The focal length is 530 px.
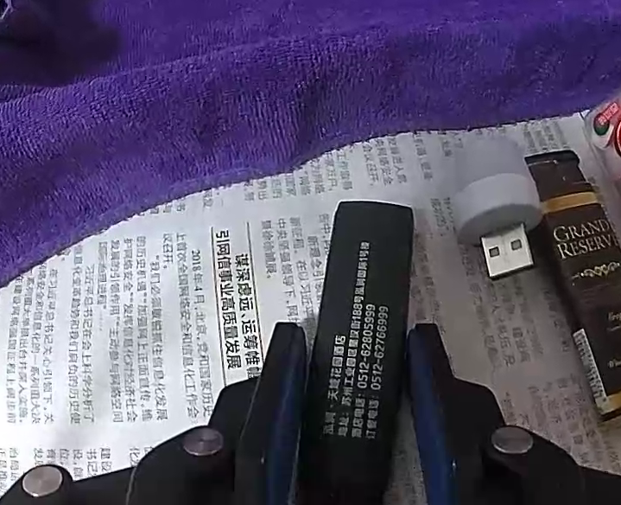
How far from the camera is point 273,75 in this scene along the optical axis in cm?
12.5

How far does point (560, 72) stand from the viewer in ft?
0.458

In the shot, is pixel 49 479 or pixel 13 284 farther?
pixel 13 284

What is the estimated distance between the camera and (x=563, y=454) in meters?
0.071

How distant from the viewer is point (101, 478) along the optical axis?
0.077m

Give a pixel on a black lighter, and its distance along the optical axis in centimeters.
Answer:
[355, 367], 11.5 centimeters

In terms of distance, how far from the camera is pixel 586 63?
0.452 ft

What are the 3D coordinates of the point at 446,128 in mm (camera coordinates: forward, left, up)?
(153, -41, 37)

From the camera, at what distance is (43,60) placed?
147 millimetres

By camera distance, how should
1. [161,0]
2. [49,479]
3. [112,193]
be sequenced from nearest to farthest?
[49,479] → [112,193] → [161,0]

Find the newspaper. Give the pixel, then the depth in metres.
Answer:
(156, 350), 0.130 metres

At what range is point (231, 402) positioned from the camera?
0.097 m

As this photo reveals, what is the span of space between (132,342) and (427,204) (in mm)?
88

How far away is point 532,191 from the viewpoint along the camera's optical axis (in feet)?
0.404

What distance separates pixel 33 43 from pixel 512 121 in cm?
15.6

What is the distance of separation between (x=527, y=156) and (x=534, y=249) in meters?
0.027

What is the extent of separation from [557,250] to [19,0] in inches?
7.18

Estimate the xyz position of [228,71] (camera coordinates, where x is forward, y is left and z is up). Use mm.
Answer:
(123, 21, 44)

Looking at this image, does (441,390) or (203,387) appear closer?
(441,390)
